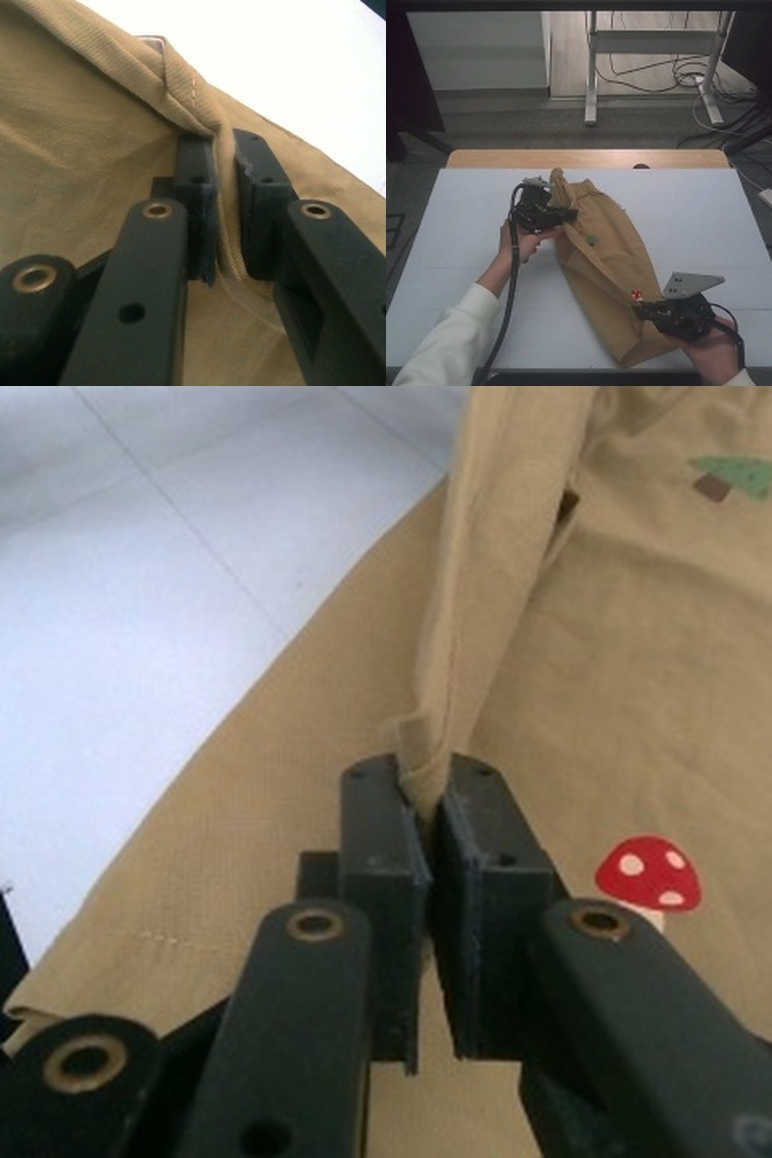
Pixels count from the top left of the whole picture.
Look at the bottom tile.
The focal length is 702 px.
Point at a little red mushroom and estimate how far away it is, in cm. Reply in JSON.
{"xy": [650, 873], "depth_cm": 17.2}
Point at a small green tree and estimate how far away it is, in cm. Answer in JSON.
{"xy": [737, 477], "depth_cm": 24.0}
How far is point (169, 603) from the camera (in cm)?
24.4
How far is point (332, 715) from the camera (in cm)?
20.8
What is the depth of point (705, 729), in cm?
19.1
